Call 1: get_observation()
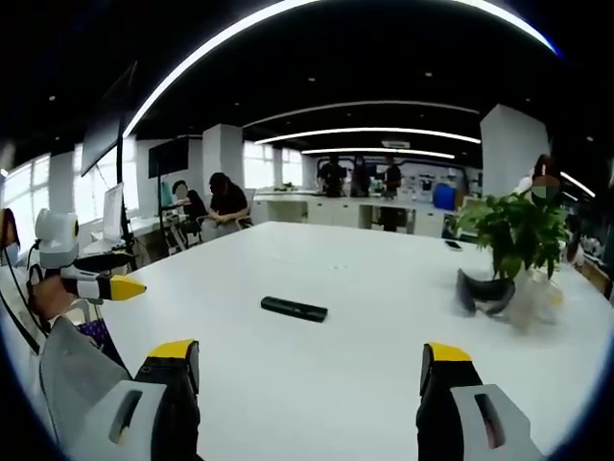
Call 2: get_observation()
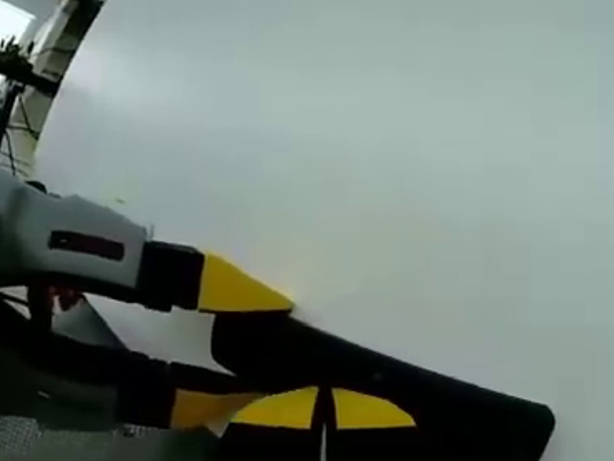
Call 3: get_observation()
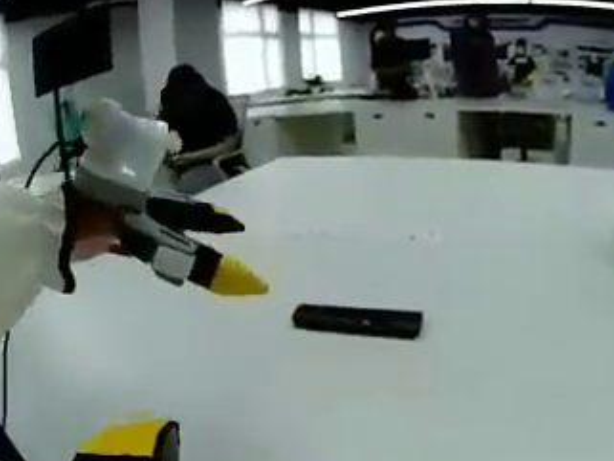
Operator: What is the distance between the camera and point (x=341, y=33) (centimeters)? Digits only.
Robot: 468.5
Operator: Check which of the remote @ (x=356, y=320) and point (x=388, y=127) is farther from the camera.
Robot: point (x=388, y=127)
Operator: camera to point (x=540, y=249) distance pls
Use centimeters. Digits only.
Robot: 51.9
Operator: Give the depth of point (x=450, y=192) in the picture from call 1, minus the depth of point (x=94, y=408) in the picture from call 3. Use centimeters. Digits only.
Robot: 183.5
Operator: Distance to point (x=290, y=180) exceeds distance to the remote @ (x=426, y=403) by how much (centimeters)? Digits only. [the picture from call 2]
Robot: 6.9
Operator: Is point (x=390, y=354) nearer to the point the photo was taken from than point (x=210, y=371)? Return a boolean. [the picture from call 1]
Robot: False
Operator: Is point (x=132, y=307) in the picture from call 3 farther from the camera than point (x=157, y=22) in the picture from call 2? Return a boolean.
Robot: True
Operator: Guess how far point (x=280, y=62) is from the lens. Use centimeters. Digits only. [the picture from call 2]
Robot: 19.7
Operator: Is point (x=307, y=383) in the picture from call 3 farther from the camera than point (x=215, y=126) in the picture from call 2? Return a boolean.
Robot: True
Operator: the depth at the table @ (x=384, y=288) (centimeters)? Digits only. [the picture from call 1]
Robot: 49.1
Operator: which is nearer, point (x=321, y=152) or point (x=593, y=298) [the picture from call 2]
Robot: point (x=593, y=298)
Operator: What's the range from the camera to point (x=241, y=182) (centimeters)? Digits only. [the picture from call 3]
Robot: 113.3
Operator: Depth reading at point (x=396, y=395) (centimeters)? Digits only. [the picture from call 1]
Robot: 20.6
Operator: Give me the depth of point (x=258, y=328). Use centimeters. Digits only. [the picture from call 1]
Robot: 35.8
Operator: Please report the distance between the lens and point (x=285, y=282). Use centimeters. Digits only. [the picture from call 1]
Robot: 54.0
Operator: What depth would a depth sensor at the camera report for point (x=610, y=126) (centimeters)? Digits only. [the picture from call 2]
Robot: 9.6
